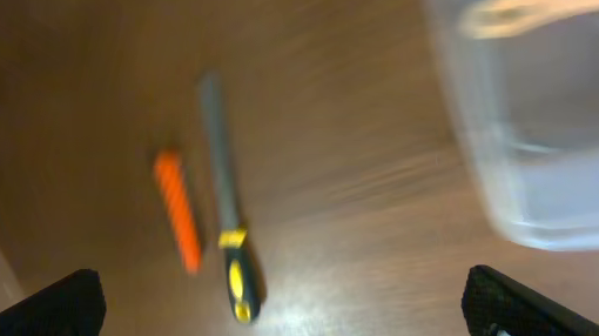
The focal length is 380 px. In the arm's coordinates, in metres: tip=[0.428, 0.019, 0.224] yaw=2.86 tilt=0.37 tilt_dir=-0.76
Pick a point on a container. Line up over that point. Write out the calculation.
Container: at (567, 199)
Where the gripper would land: (382, 118)
Offset right in the picture ≈ 0.138 m
Offset up in the picture ≈ -0.051 m
Picture right, in the arm's axes = (cos(yaw), sin(yaw)) = (cos(2.86), sin(2.86)) = (-0.961, 0.278)
Picture up, in the arm's axes = (-sin(yaw), cos(yaw)) = (-0.278, -0.961)
Move = offset right × picture right + offset up × picture up = 0.138 × (-0.961, 0.278) + (-0.051) × (-0.278, -0.961) = (-0.118, 0.087) m
New position = tip + move = (0.428, 0.019) + (-0.118, 0.087) = (0.310, 0.106) m
Length of the move = √((-0.118)² + 0.087²) = 0.147 m
Already lined up (within 0.02 m)? 0.147 ≥ 0.02, so no
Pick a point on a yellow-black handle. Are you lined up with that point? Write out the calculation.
Yellow-black handle: at (240, 277)
Where the gripper would land: (382, 118)
Offset right in the picture ≈ -0.127 m
Offset up in the picture ≈ -0.174 m
Picture right, in the arm's axes = (cos(yaw), sin(yaw)) = (cos(2.86), sin(2.86)) = (-0.961, 0.278)
Picture up, in the arm's axes = (-sin(yaw), cos(yaw)) = (-0.278, -0.961)
Move = offset right × picture right + offset up × picture up = -0.127 × (-0.961, 0.278) + (-0.174) × (-0.278, -0.961) = (0.170, 0.132) m
New position = tip + move = (0.428, 0.019) + (0.170, 0.132) = (0.598, 0.151) m
Length of the move = √(0.170² + 0.132²) = 0.215 m
Lined up (within 0.02 m)? 0.215 ≥ 0.02, so no
